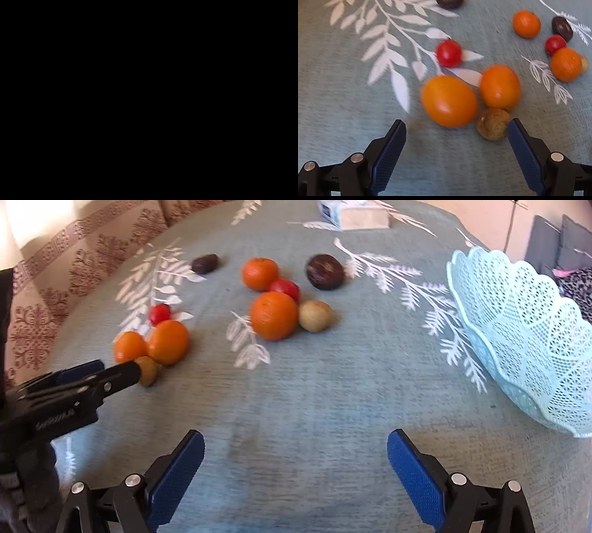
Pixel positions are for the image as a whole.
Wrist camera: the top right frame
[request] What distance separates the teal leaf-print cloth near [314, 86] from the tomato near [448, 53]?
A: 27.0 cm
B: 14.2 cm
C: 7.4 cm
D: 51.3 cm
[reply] B: 14.2 cm
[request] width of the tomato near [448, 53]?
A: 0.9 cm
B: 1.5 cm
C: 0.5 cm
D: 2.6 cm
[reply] D: 2.6 cm
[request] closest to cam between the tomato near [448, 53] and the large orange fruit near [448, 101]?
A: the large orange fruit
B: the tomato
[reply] A: the large orange fruit
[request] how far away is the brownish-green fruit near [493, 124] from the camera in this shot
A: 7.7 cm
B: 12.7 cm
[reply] B: 12.7 cm
